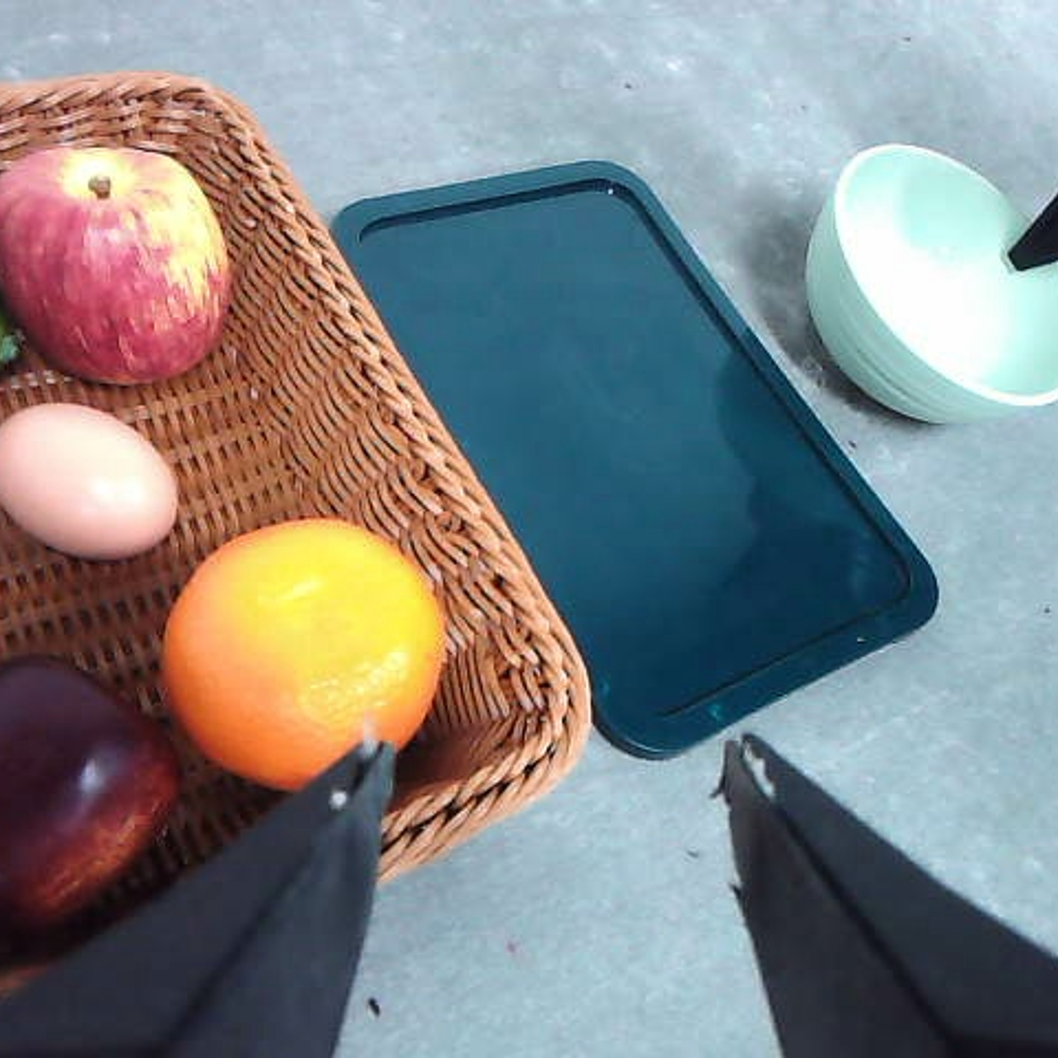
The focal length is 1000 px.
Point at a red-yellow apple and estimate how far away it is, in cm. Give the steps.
Location: (106, 236)
Edge pixels: (109, 148), (109, 380)
Apparent span = 380 - 148 = 232 px
True span: about 7.5 cm
Depth = focal length * true span / apparent span = 1000 * 7.5 / 232 = 32.3 cm
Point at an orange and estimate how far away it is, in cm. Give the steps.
Location: (307, 629)
Edge pixels: (171, 701), (432, 595)
Apparent span = sqrt((432 - 171)^2 + (701 - 595)^2) = 282 px
True span: about 7.4 cm
Depth = focal length * true span / apparent span = 1000 * 7.4 / 282 = 26.2 cm
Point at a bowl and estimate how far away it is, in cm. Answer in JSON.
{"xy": [948, 336], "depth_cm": 50.3}
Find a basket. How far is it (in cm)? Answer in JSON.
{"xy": [303, 419], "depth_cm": 35.1}
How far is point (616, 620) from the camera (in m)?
0.371
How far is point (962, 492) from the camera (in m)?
0.457
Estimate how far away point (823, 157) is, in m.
0.564
